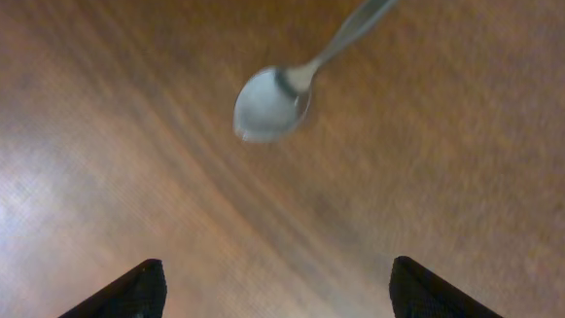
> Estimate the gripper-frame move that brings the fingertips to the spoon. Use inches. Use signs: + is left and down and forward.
0.0, -1.5, 2.9
